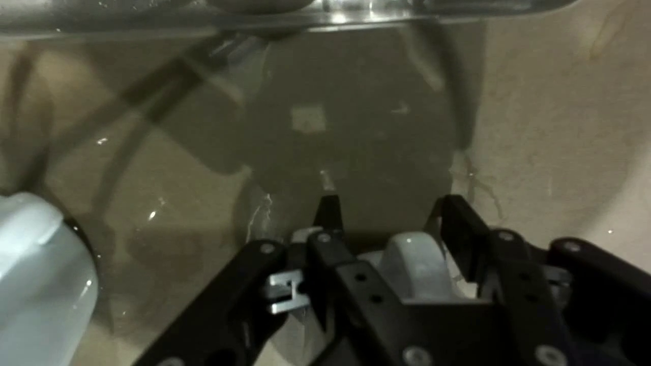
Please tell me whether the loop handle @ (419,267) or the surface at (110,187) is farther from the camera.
the surface at (110,187)
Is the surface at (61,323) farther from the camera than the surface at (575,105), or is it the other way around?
the surface at (575,105)
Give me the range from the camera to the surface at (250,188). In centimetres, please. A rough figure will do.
16 cm
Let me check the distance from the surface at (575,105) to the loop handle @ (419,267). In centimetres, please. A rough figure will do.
10 cm
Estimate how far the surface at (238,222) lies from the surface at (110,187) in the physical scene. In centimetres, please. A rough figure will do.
5 cm
